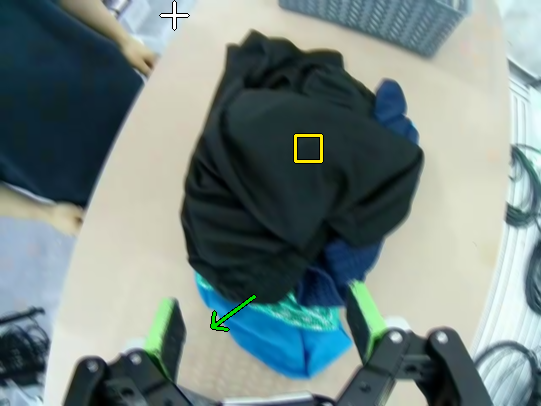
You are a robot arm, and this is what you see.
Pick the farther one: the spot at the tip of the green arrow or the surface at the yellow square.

The spot at the tip of the green arrow.

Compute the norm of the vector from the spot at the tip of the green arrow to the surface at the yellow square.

25.8 cm.

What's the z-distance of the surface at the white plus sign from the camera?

139.4 cm.

